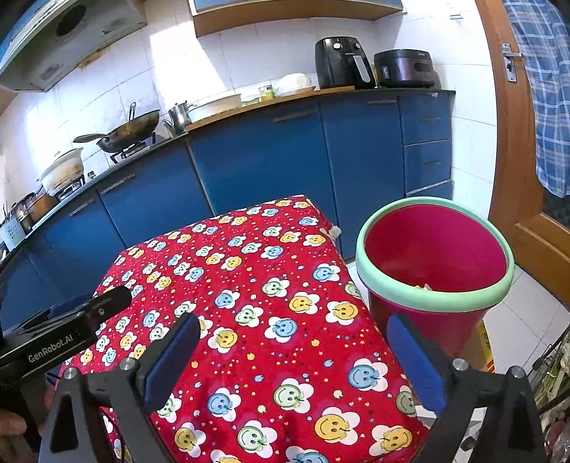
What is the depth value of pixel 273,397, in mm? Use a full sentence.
From where the picture was taken, pixel 273,397 is about 188 millimeters away.

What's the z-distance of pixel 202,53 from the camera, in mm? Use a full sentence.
In this image, the depth of pixel 202,53 is roughly 925 millimeters.

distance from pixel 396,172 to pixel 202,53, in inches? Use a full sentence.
The distance from pixel 396,172 to pixel 202,53 is 45 inches.

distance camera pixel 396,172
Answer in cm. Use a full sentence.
Pixel 396,172 sits 97 centimeters from the camera.

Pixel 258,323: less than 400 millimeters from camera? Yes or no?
Yes.

